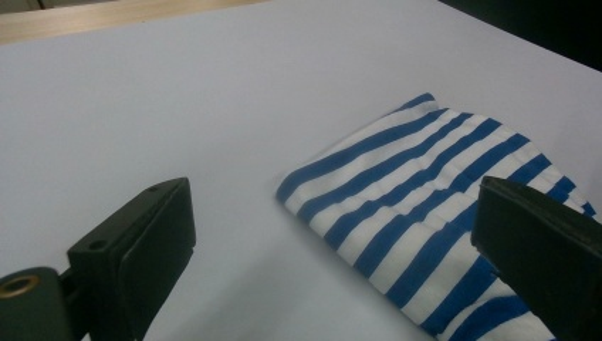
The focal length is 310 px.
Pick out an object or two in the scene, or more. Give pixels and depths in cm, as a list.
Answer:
- garment (426, 192): 17.9 cm

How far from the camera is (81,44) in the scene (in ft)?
0.780

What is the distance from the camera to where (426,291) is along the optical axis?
0.134 meters

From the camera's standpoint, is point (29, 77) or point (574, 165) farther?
point (574, 165)

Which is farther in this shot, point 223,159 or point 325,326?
point 223,159

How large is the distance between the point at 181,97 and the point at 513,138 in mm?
222

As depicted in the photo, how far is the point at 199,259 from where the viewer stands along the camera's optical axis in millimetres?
143

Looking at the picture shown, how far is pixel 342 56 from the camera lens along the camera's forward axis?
0.292m

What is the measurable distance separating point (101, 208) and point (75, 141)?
53 mm

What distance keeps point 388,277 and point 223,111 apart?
5.86 inches

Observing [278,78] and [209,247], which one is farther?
[278,78]

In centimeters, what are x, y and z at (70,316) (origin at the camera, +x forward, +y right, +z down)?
(5.2, -3.9, 2.5)

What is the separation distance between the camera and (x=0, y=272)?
12.6 centimetres

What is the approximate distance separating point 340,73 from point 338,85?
0.021 meters

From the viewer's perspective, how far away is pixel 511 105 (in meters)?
0.281

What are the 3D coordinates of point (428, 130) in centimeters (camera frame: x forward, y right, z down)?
(22.1, 9.1, -2.9)

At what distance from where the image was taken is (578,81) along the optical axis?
0.343 meters

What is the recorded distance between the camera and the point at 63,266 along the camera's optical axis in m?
0.130
